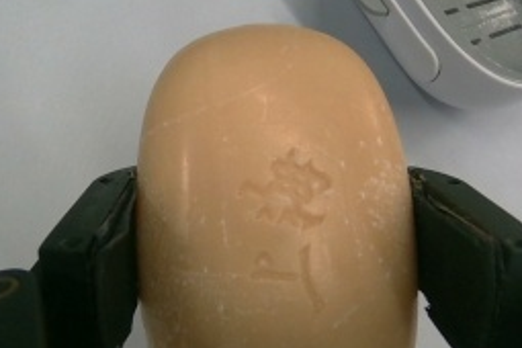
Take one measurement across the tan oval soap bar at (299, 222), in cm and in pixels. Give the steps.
Real span ≈ 5.1 cm
Opposite edges: (138, 222), (410, 222)
Span in pixels = 410 - 138 = 272 px
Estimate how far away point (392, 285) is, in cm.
7.8
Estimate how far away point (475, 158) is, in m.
0.20
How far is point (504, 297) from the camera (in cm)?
6.7
